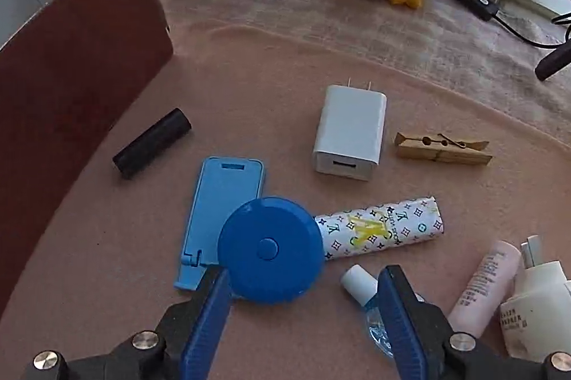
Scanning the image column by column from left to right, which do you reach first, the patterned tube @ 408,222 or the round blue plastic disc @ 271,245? the round blue plastic disc
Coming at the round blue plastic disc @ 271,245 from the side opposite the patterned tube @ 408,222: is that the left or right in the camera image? left
